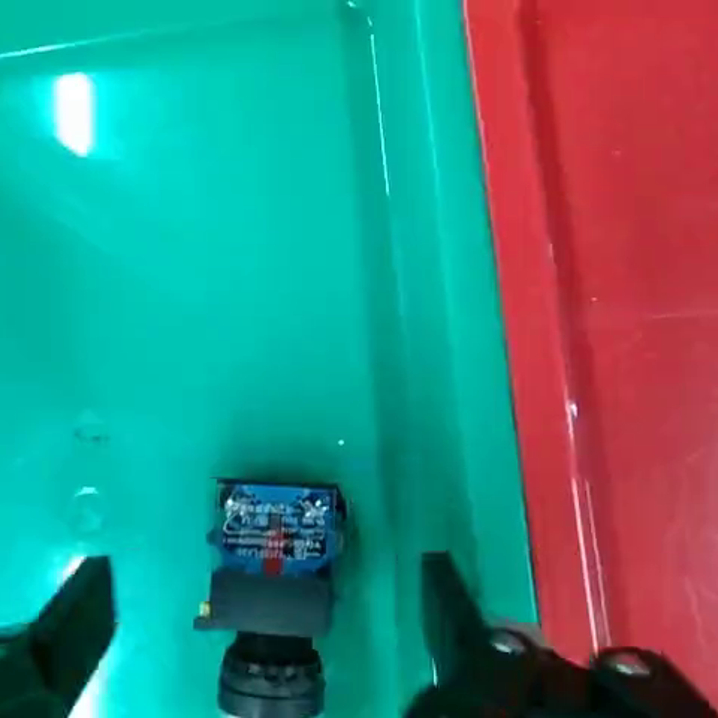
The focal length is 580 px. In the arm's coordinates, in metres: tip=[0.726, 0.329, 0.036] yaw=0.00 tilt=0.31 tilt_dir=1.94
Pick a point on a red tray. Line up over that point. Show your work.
Red tray: pixel (628, 112)
Spot straight below the gripper: (272, 564)
Error right in the image: about 0.115 m
Error up in the image: about 0.139 m
Image right, in the arm's axes = (cos(yaw), sin(yaw)) = (cos(0.00), sin(0.00)) = (1.000, 0.000)
Image up, in the arm's axes = (-sin(yaw), cos(yaw)) = (0.000, 1.000)
Move = error right * image right + error up * image up = 0.115 * (1.000, 0.000) + 0.139 * (0.000, 1.000) = (0.115, 0.139) m
New position = tip + move = (0.726, 0.329) + (0.115, 0.139) = (0.841, 0.468) m
Distance to move = sqrt(0.115^2 + 0.139^2) = 0.180 m
Lined up to begin with (within 0.02 m)? 0.180 >= 0.02, so no
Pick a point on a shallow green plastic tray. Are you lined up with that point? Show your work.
Shallow green plastic tray: pixel (157, 247)
Spot straight below the gripper: (272, 564)
Error right in the image: about -0.044 m
Error up in the image: about 0.101 m
Image right, in the arm's axes = (cos(yaw), sin(yaw)) = (cos(0.00), sin(0.00)) = (1.000, 0.000)
Image up, in the arm's axes = (-sin(yaw), cos(yaw)) = (0.000, 1.000)
Move = error right * image right + error up * image up = -0.044 * (1.000, 0.000) + 0.101 * (0.000, 1.000) = (-0.044, 0.101) m
New position = tip + move = (0.726, 0.329) + (-0.044, 0.101) = (0.682, 0.430) m
Distance to move = sqrt((-0.044)^2 + 0.101^2) = 0.110 m
Lined up (within 0.02 m)? 0.110 >= 0.02, so no
